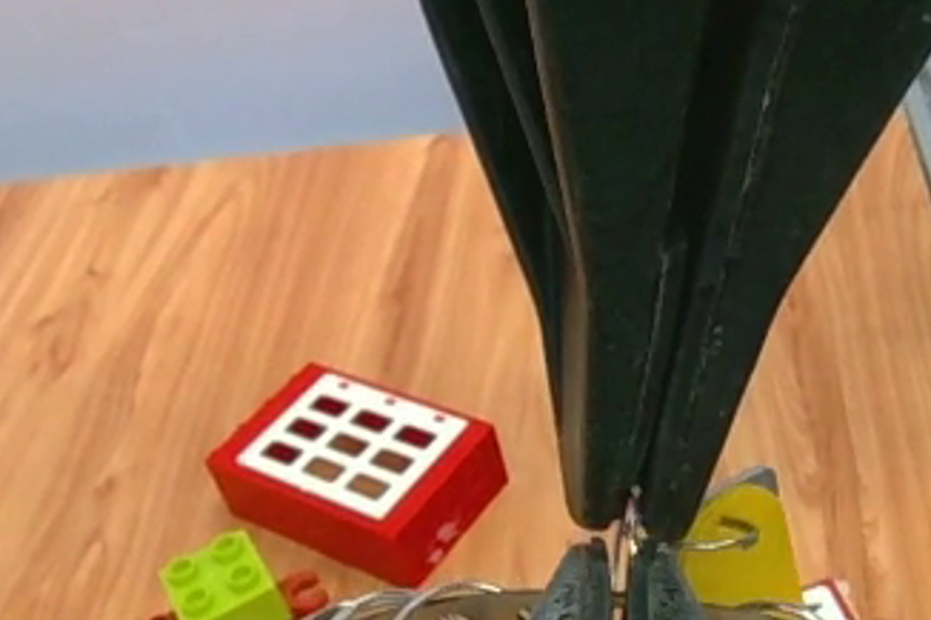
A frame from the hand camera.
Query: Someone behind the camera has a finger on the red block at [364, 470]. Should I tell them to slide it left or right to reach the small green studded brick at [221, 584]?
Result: left
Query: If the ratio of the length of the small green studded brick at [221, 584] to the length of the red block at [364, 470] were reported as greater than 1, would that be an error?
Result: yes
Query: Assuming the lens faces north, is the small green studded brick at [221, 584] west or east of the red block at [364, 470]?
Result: west
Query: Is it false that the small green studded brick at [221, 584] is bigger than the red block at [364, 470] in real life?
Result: yes
